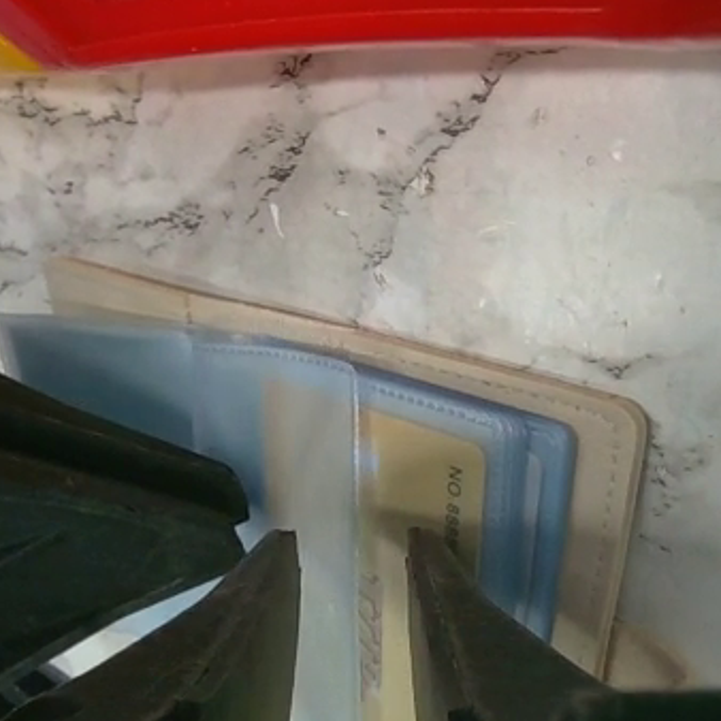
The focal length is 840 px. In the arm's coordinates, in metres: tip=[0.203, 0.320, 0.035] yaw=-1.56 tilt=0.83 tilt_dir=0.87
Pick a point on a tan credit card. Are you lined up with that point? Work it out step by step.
Tan credit card: pixel (419, 474)
Going straight down, the gripper lands at: (415, 516)
Gap right in the image ≈ 0.000 m
Gap up in the image ≈ 0.009 m
Image right, in the arm's axes = (cos(yaw), sin(yaw)) = (cos(-1.56), sin(-1.56)) = (0.011, -1.000)
Image up, in the arm's axes = (-sin(yaw), cos(yaw)) = (1.000, 0.011)
Move = gap right × image right + gap up × image up = 0.000 × (0.011, -1.000) + 0.009 × (1.000, 0.011) = (0.009, 0.000) m
New position = tip + move = (0.203, 0.320) + (0.009, 0.000) = (0.212, 0.320) m
Length of the move = √(0.009² + 0.000²) = 0.009 m
Lined up (within 0.02 m)? 0.009 < 0.02, so yes
